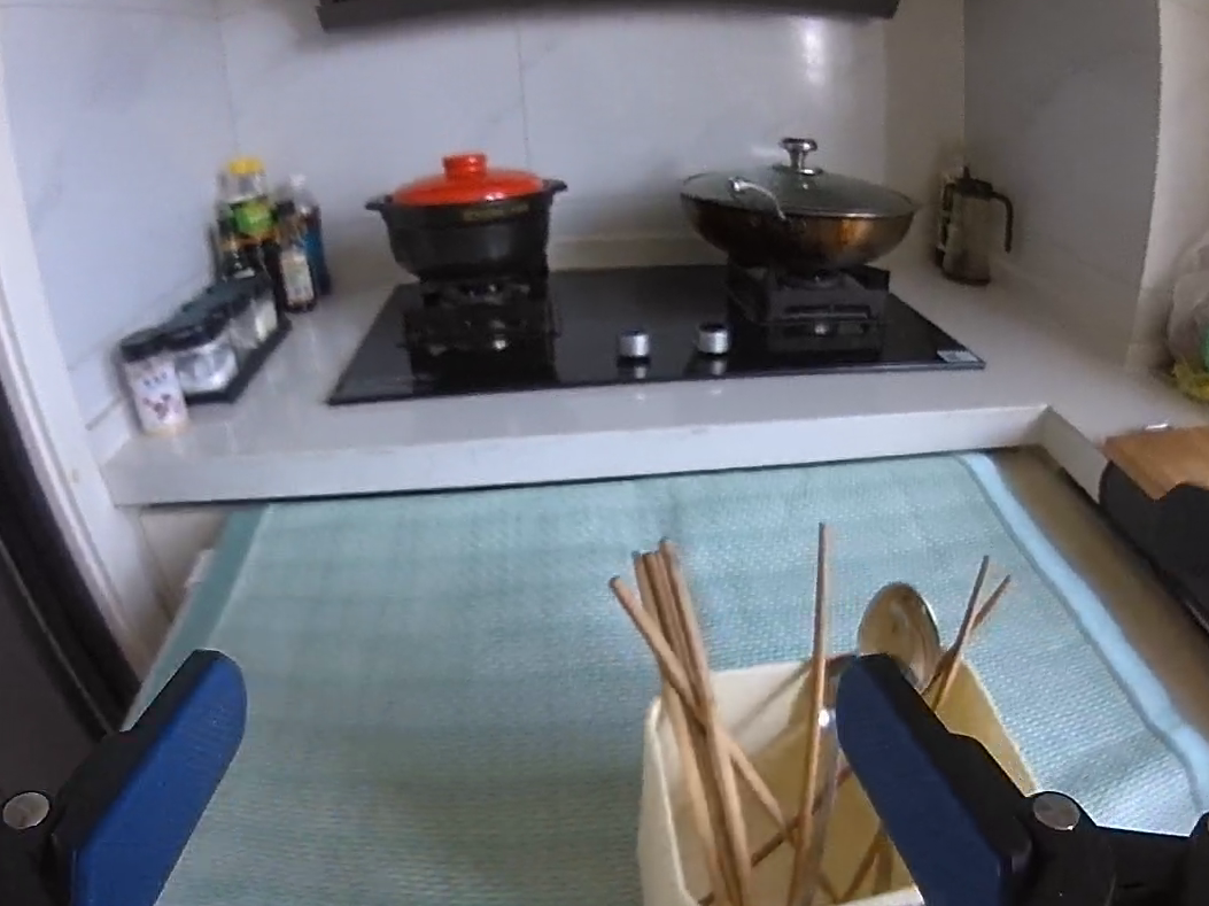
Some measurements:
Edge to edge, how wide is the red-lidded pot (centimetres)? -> ~20.3cm.
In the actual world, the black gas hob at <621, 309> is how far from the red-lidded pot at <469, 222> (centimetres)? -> ~24.7cm.
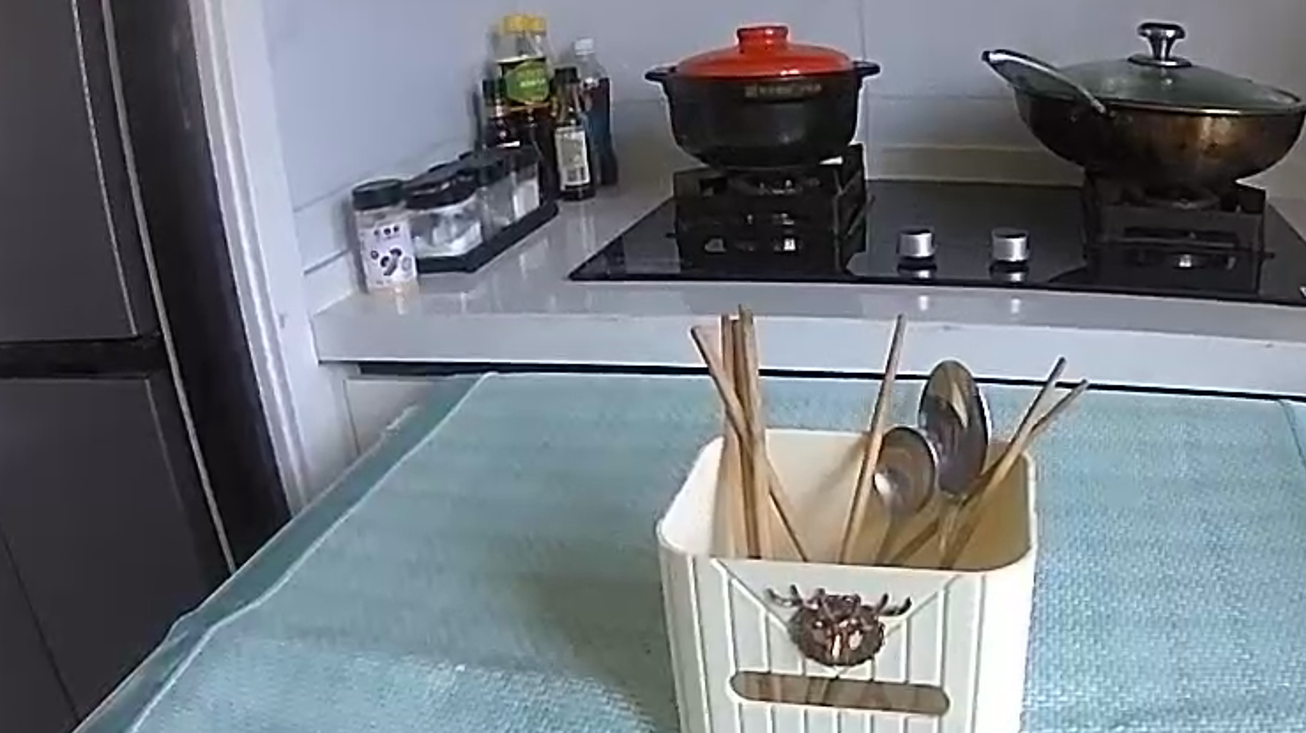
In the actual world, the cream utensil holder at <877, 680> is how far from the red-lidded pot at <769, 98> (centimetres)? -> ~77.0cm.
